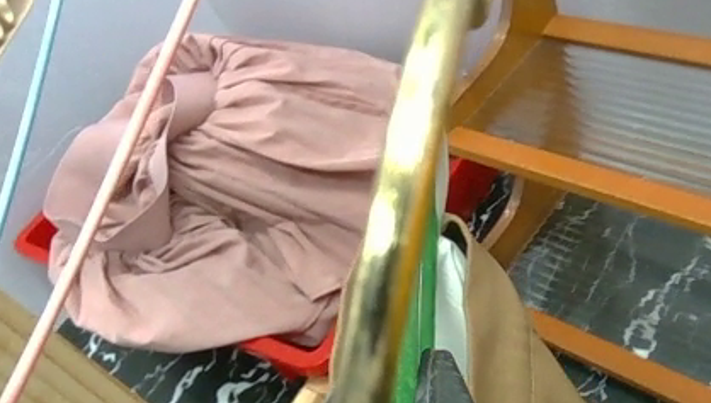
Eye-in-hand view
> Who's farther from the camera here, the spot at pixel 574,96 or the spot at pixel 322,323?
the spot at pixel 322,323
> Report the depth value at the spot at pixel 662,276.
54.0 centimeters
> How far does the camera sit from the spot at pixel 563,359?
52.7 centimeters
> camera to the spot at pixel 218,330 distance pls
56.7 centimeters
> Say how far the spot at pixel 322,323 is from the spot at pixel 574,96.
25.4 centimeters
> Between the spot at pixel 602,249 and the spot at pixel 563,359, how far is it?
10.7 centimeters
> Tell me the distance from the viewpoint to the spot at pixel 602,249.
58.1 centimeters
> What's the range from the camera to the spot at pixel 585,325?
53.9 centimeters
